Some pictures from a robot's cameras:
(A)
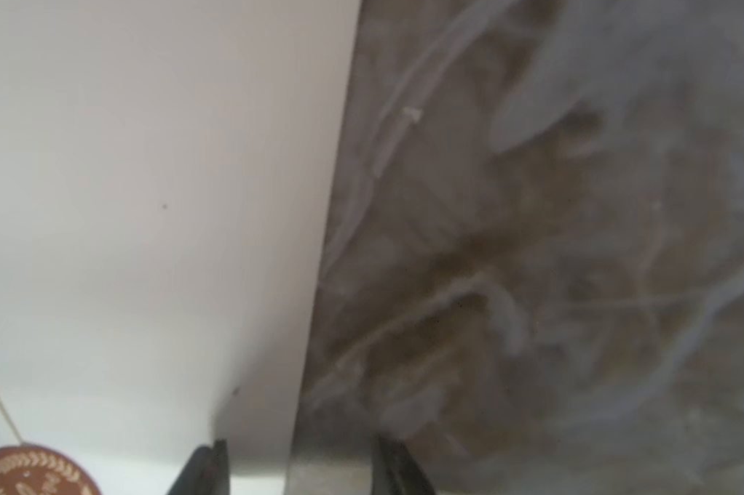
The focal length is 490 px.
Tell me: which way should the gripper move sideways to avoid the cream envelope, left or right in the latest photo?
right

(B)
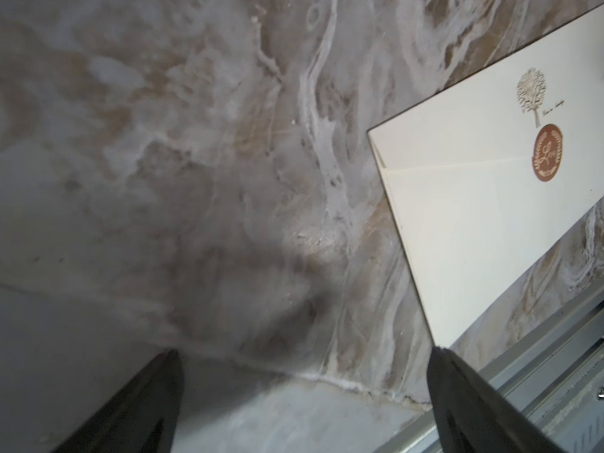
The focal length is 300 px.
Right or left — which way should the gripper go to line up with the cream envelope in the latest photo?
right

